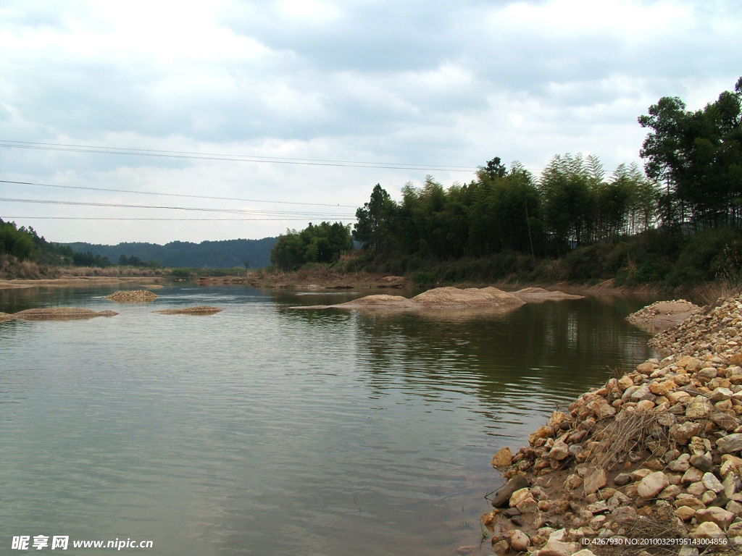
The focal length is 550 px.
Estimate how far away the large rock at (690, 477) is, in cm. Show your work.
Edges: (682, 477), (702, 477)
Real size ≈ 15.2 cm
Size in pixels = 702 - 682 = 20 px
Depth = focal length * real size / size in pixels = 550 * 15.2 / 20 = 418.0 cm
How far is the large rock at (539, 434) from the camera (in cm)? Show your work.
Edges: (528, 441), (552, 428)
Real size ≈ 30.1 cm
Size in pixels = sqrt((552 - 528)^2 + (441 - 428)^2) = 27 px
Depth = focal length * real size / size in pixels = 550 * 30.1 / 27 = 613.1 cm
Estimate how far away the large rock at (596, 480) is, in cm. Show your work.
Edges: (595, 468), (595, 492)
Real size ≈ 20.3 cm
Size in pixels = 492 - 468 = 24 px
Depth = focal length * real size / size in pixels = 550 * 20.3 / 24 = 465.2 cm
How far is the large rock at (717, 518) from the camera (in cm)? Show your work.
Edges: (695, 512), (731, 521)
Real size ≈ 23.9 cm
Size in pixels = sqrt((731 - 695)^2 + (521 - 512)^2) = 37 px
Depth = focal length * real size / size in pixels = 550 * 23.9 / 37 = 355.3 cm
